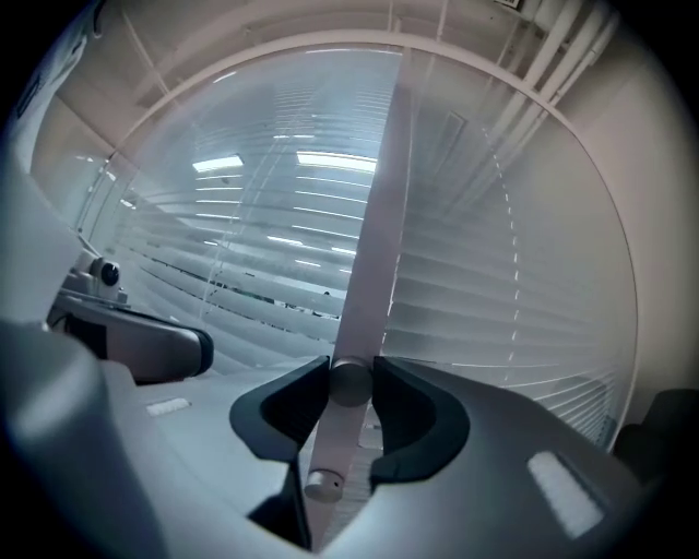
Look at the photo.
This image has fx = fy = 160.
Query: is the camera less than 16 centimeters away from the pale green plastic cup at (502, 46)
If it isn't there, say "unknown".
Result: unknown
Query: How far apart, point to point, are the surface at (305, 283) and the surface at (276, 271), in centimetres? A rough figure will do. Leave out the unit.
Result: 3
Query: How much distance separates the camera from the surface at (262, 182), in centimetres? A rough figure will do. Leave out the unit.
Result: 20
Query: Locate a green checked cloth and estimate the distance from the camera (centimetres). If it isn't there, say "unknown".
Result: unknown
